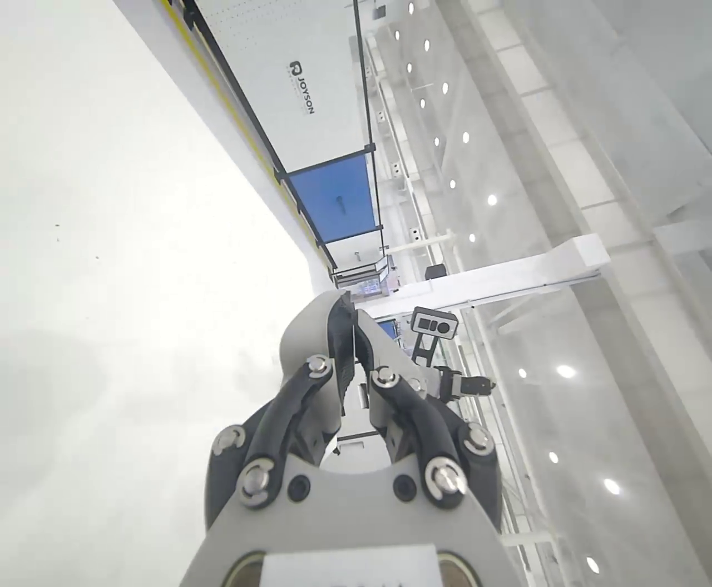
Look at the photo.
<question>Compared to the surface at (300, 305), how much farther from the lens is the surface at (516, 213), in feet?</question>
<answer>10.8</answer>
<question>Compared to the surface at (598, 334), how much farther from the lens is the surface at (570, 543), in feet?</question>
<answer>2.0</answer>
<question>depth from camera for the surface at (584, 506)
In feet, please.</question>
<answer>11.6</answer>
